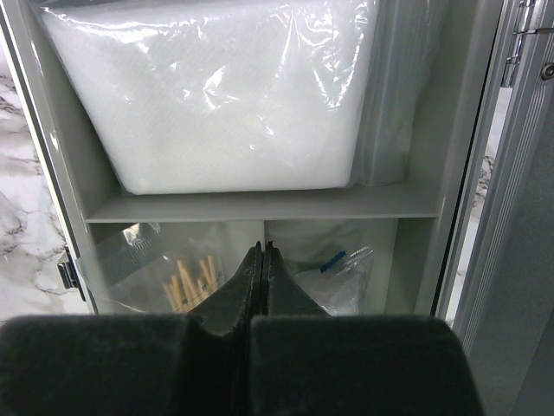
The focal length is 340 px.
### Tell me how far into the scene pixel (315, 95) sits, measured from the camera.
11.7 centimetres

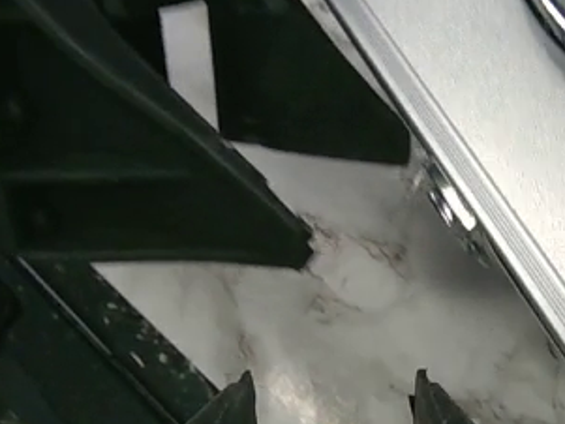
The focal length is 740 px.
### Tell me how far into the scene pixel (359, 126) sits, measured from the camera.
26.6 centimetres

